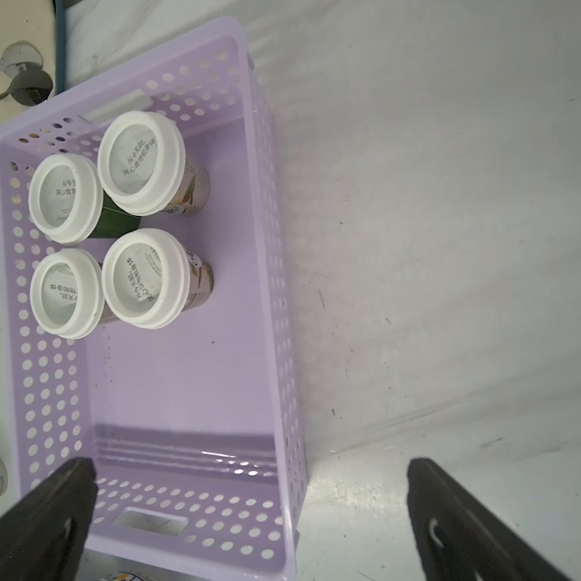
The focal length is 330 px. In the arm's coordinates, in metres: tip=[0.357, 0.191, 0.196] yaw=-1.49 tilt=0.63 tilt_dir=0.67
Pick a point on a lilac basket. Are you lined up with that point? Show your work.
Lilac basket: at (174, 402)
Going straight down, the gripper lands at: (336, 369)
Error right in the picture ≈ -0.155 m
Error up in the picture ≈ -0.041 m
Picture right, in the arm's axes = (cos(yaw), sin(yaw)) = (cos(-1.49), sin(-1.49)) = (0.081, -0.997)
Picture up, in the arm's axes = (-sin(yaw), cos(yaw)) = (0.997, 0.081)
Move = error right × picture right + error up × picture up = -0.155 × (0.081, -0.997) + (-0.041) × (0.997, 0.081) = (-0.053, 0.151) m
New position = tip + move = (0.357, 0.191) + (-0.053, 0.151) = (0.304, 0.342) m
Length of the move = √((-0.053)² + 0.151²) = 0.160 m
Lined up (within 0.02 m)? 0.160 ≥ 0.02, so no
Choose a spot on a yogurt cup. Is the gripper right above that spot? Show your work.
Yogurt cup: at (151, 176)
Going straight down, the gripper lands at: (336, 369)
Error right in the picture ≈ -0.114 m
Error up in the picture ≈ 0.132 m
Picture right, in the arm's axes = (cos(yaw), sin(yaw)) = (cos(-1.49), sin(-1.49)) = (0.081, -0.997)
Picture up, in the arm's axes = (-sin(yaw), cos(yaw)) = (0.997, 0.081)
Move = error right × picture right + error up × picture up = -0.114 × (0.081, -0.997) + 0.132 × (0.997, 0.081) = (0.122, 0.124) m
New position = tip + move = (0.357, 0.191) + (0.122, 0.124) = (0.479, 0.315) m
Length of the move = √(0.122² + 0.124²) = 0.174 m
Lined up (within 0.02 m)? 0.174 ≥ 0.02, so no
